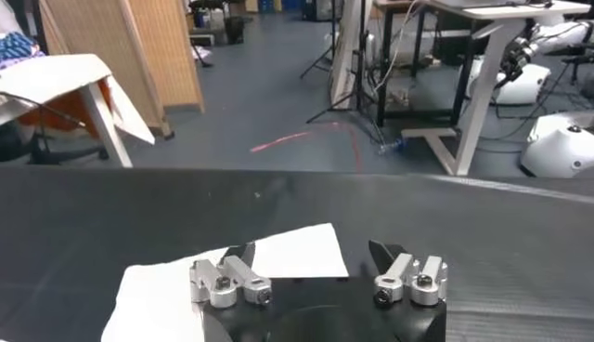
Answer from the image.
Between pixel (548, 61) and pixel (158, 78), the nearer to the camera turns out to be pixel (158, 78).
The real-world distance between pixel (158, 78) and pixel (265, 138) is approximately 0.9 m.
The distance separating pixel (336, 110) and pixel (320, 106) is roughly 0.2 m.
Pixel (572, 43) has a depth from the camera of 1.3 m.
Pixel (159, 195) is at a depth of 0.3 m.
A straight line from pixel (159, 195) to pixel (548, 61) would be 3.6 m long.
